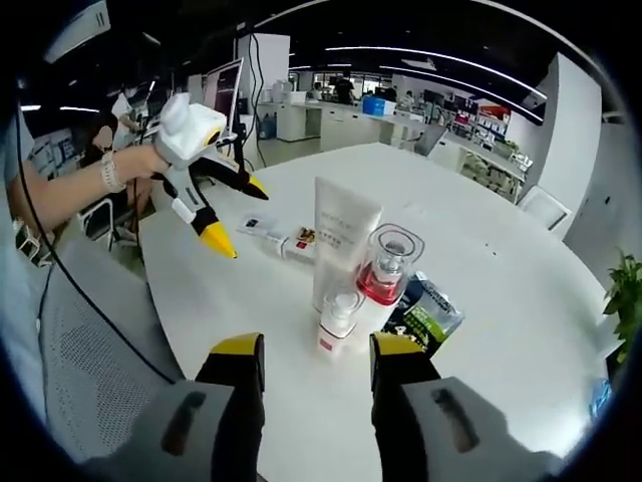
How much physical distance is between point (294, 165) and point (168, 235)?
47.2 cm

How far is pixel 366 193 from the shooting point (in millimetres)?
557

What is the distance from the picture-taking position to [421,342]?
0.779 feet

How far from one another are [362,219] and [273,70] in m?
4.39

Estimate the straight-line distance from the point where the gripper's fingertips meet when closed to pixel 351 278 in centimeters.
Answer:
6.1

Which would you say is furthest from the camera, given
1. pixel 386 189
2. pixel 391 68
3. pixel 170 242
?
pixel 391 68

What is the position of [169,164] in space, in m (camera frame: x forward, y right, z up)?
(0.193, -0.178, 0.091)

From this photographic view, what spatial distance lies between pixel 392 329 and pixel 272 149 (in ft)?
11.30

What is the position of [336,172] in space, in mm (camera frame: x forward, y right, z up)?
(663, 58, 224)

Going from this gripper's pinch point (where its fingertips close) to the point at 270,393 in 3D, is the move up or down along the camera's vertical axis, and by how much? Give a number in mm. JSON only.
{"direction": "down", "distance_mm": 116}

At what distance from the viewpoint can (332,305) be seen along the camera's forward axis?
0.524 ft

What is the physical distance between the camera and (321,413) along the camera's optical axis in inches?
6.85

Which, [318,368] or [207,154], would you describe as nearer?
[318,368]

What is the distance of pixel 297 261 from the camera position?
351mm

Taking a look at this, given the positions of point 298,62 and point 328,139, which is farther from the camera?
point 298,62

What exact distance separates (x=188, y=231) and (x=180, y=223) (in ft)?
0.16

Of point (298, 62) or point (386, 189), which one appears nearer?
point (386, 189)

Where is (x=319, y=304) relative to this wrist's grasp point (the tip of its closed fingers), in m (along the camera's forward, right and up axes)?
(0.107, -0.010, -0.018)

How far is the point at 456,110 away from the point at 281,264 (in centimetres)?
509.9

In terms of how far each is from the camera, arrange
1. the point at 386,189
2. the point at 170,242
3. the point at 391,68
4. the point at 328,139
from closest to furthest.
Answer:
the point at 170,242, the point at 386,189, the point at 328,139, the point at 391,68

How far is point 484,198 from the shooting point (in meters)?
0.64

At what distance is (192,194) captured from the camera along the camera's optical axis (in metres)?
0.20

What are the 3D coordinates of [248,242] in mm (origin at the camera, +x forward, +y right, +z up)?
(383, -132, -3)

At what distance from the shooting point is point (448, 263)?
0.36 meters

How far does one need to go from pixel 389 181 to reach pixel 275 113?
3557 mm

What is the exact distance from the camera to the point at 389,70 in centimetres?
395.2

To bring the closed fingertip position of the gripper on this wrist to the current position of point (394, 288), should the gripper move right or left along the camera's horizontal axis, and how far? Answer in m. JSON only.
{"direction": "right", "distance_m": 0.048}
